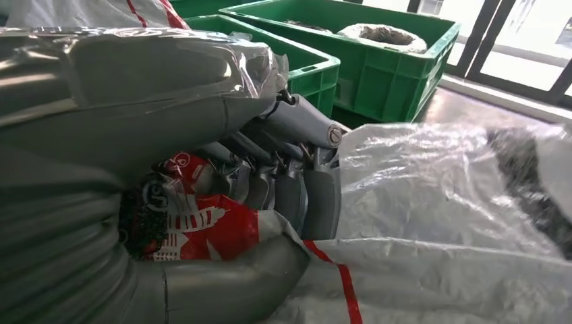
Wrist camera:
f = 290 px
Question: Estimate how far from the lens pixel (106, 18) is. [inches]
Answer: 10.4 inches

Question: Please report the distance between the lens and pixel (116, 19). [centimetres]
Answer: 26.9 centimetres

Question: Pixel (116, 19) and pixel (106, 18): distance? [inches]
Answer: 0.3 inches

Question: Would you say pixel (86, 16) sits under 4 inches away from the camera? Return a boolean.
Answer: false

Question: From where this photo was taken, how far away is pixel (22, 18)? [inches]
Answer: 9.1 inches

